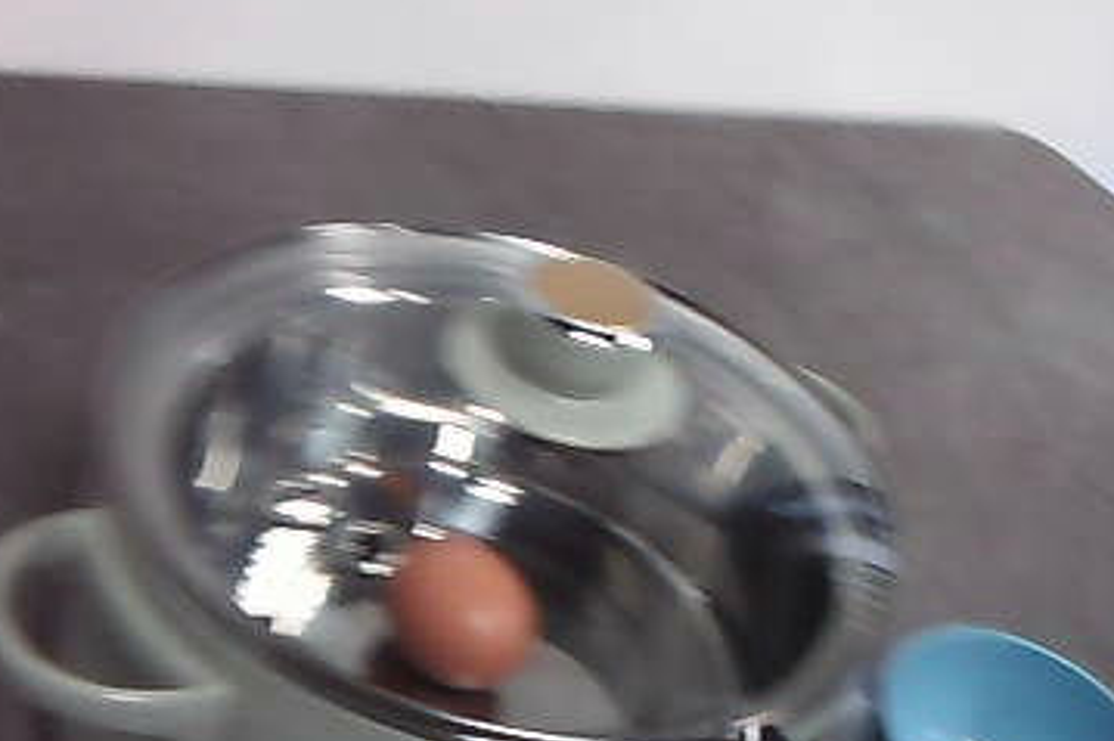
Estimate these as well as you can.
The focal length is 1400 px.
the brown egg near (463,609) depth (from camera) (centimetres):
47
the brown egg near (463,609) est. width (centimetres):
5
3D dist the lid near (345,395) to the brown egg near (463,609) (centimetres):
8
